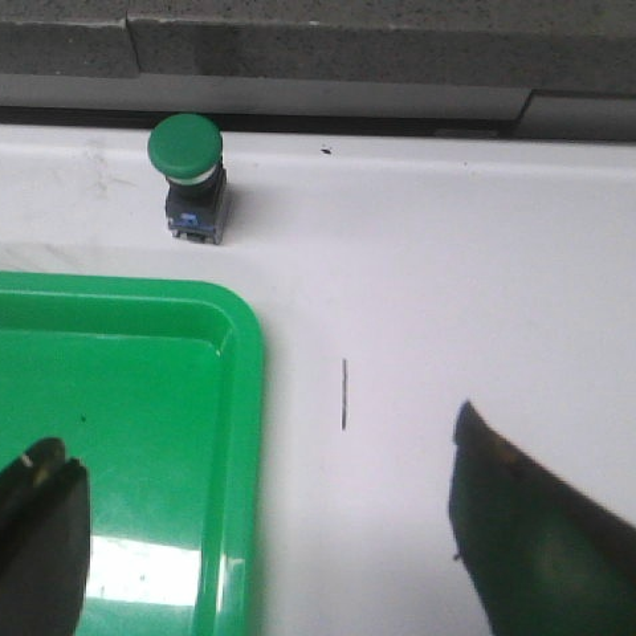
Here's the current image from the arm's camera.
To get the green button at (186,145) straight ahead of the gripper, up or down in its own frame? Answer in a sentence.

For pointing at the green button at (186,145), the required vertical shift in the tool frame is up.

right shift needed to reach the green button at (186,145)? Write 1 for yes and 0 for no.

0

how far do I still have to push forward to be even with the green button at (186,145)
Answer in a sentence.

Counting only the direction the gripper points, the green button at (186,145) is ahead of the jaw tips by 9.4 in.

